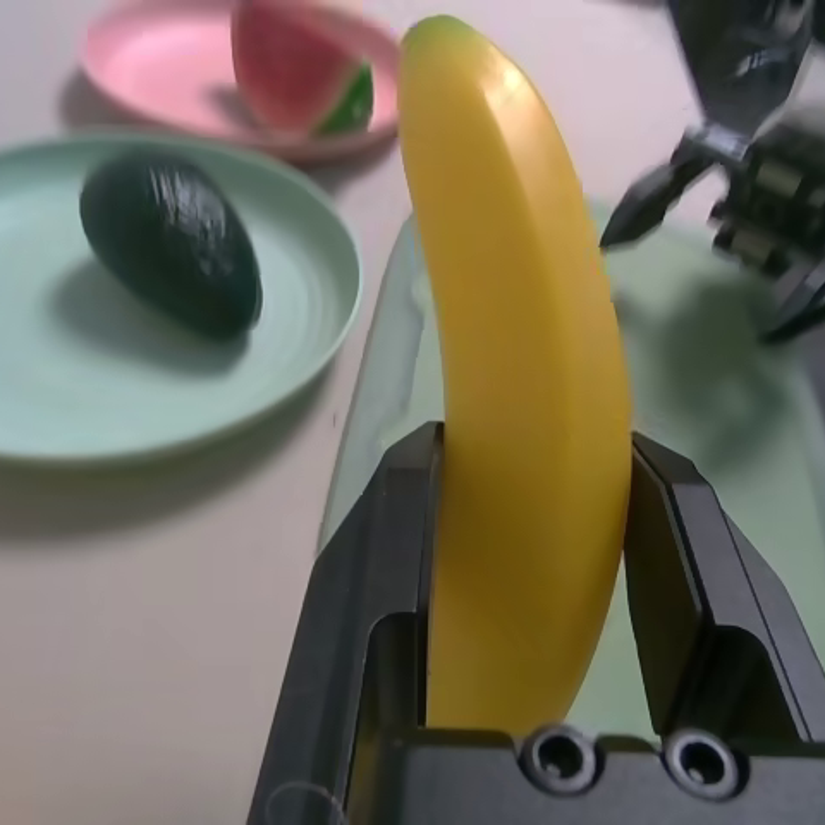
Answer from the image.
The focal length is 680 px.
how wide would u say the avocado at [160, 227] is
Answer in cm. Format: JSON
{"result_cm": 5.3}
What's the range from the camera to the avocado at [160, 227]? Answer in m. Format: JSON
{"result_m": 0.263}
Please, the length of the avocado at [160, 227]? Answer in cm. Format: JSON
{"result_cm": 8.2}
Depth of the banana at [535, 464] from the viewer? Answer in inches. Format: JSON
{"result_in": 4.2}
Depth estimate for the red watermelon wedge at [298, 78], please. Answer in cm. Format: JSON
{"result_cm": 36.3}
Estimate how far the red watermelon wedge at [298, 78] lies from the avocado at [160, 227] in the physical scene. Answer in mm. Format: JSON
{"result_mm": 150}
